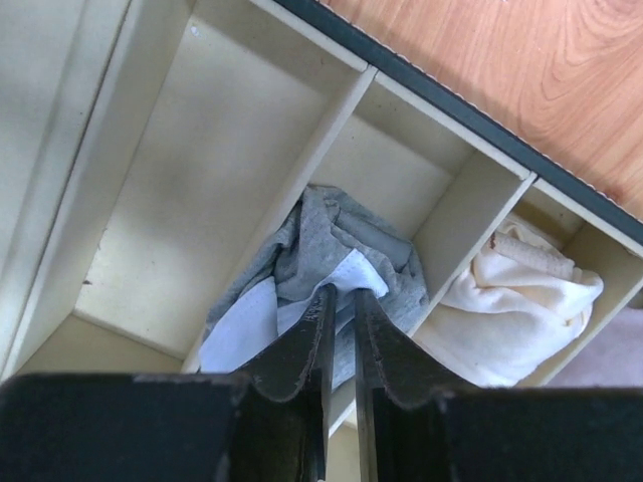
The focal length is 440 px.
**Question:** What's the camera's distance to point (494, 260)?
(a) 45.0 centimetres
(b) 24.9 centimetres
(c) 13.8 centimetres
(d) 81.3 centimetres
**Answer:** (c)

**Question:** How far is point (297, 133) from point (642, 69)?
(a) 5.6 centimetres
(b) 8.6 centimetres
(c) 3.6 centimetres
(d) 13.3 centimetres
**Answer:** (d)

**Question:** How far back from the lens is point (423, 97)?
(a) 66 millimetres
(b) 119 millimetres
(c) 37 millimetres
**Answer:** (b)

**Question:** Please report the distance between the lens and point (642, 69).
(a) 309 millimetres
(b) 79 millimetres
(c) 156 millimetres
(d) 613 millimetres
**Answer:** (c)

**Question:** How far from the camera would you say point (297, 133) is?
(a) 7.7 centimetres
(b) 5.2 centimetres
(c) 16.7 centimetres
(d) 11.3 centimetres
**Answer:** (c)

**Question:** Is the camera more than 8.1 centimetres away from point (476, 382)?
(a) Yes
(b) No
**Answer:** (a)

